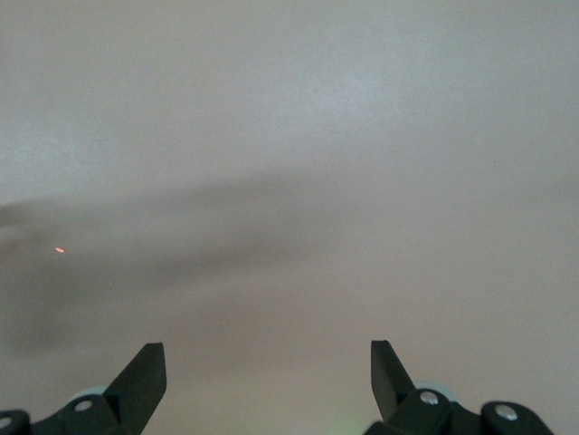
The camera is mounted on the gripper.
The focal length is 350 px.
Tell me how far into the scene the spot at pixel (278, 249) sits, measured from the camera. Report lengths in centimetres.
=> 57.0
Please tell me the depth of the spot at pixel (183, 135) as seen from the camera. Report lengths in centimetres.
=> 52.8
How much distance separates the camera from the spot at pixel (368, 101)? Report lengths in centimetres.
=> 51.4
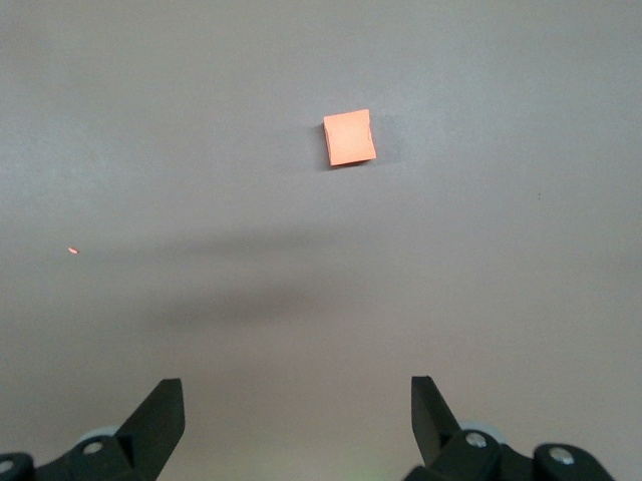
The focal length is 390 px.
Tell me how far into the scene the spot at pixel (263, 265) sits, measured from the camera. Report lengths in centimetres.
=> 59.1
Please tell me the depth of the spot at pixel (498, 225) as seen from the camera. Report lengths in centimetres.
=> 57.4
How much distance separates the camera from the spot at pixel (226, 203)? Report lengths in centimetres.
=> 57.6
